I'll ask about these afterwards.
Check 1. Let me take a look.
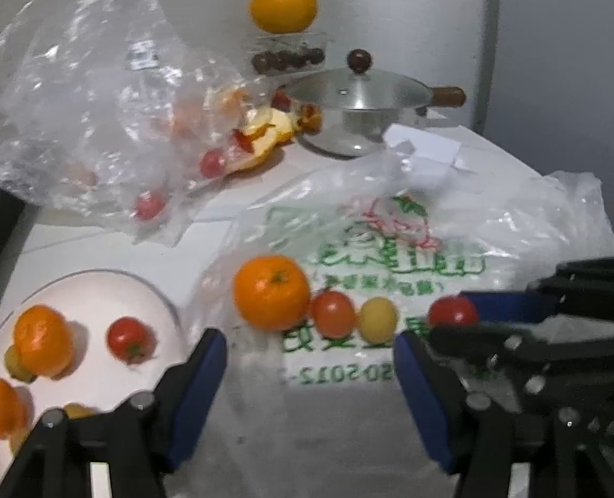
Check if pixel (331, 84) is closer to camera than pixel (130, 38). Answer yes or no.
No.
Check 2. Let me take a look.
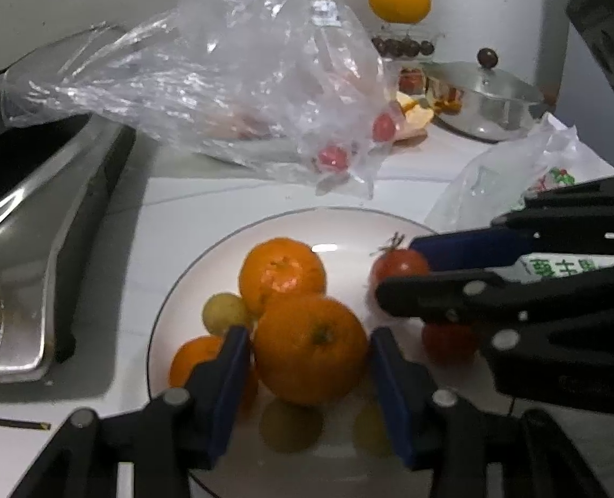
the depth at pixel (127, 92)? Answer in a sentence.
It's about 0.245 meters away.
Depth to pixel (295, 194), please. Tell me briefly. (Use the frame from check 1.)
Maybe 0.215 meters.
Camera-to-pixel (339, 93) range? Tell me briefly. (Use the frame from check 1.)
Depth: 0.315 meters.
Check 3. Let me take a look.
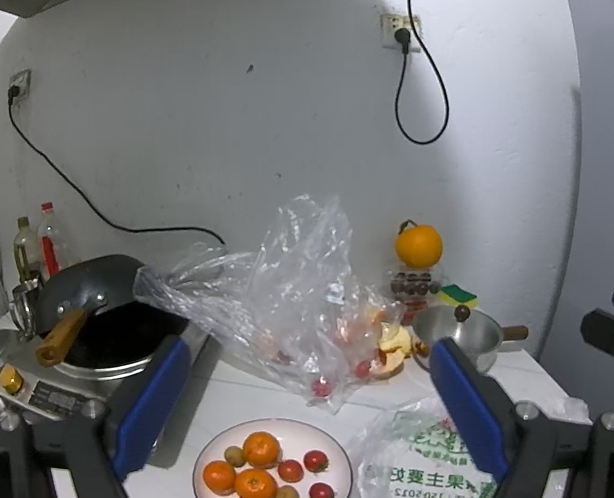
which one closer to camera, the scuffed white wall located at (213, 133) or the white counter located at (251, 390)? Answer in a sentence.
The nearer one is the white counter.
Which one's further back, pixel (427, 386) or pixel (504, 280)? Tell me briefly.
Pixel (504, 280).
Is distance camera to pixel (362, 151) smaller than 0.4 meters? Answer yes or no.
No.
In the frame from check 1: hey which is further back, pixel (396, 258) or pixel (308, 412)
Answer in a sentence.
That would be pixel (396, 258).
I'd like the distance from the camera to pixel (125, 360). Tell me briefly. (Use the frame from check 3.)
Depth: 0.386 meters.
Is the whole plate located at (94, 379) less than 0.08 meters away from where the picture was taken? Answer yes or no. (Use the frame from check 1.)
No.
